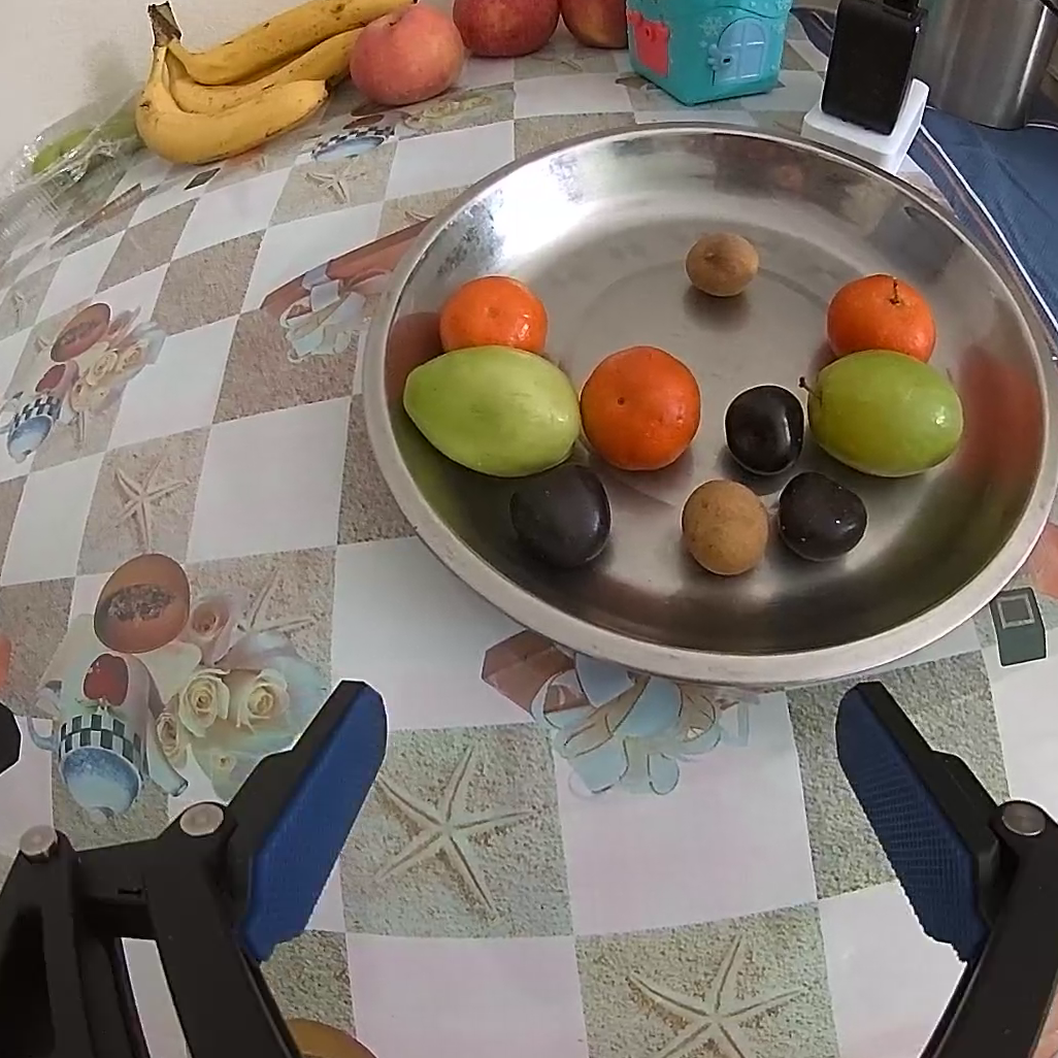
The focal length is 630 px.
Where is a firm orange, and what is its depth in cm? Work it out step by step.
Position in the image: (638, 408)
Opposite edges: (640, 345), (640, 471)
Size in pixels = 471 − 345 = 126 px
Real size ≈ 3.7 cm
Distance from the camera = focal length × real size / size in pixels = 630 × 3.7 / 126 = 18.5 cm
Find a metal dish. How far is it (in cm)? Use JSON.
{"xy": [1013, 522], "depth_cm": 15.4}
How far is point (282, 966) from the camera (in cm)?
13.4
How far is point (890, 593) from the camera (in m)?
0.17
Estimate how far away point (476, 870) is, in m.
0.15
